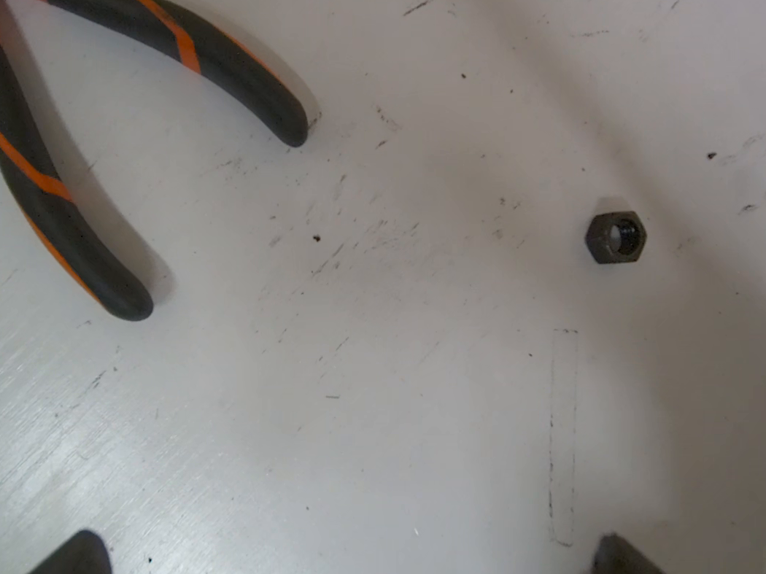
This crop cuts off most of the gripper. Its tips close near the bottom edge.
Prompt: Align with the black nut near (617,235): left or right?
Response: right

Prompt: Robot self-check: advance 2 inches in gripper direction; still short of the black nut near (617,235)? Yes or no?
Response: yes

